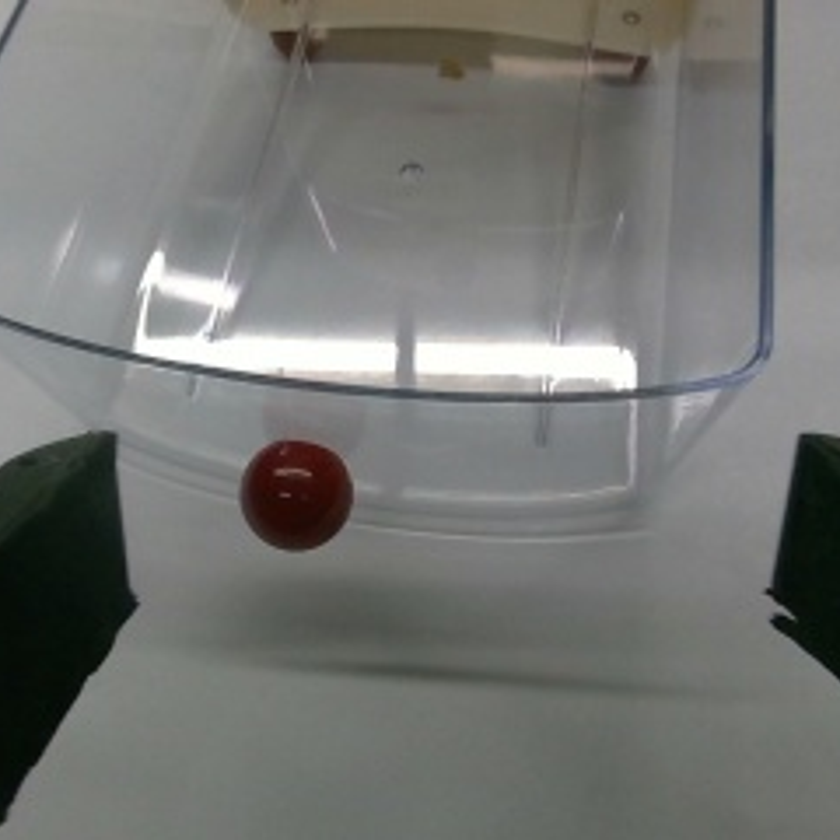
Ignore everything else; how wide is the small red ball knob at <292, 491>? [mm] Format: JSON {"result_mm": 17}
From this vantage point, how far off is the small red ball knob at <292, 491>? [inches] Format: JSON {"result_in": 4.4}
